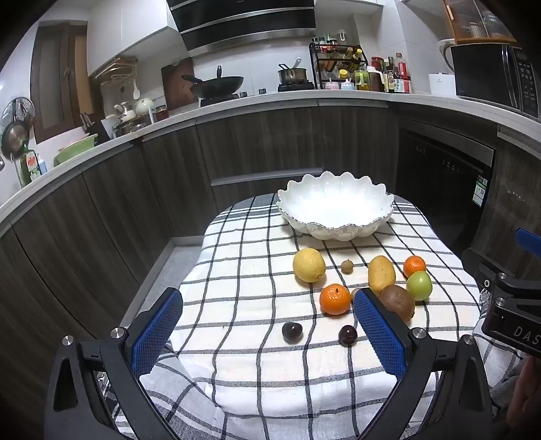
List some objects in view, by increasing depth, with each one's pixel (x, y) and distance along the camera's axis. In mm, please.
1. dark red cherry: [348, 334]; 232 mm
2. brown kiwi: [395, 298]; 234 mm
3. green apple: [419, 284]; 250 mm
4. dark red cherry: [291, 331]; 253 mm
5. orange tangerine: [335, 299]; 272 mm
6. orange tangerine: [413, 264]; 293 mm
7. yellow mango: [381, 273]; 294 mm
8. yellow lemon: [308, 265]; 326 mm
9. small brown longan: [347, 266]; 349 mm
10. white scalloped bowl: [344, 207]; 532 mm
11. black wok: [220, 86]; 926 mm

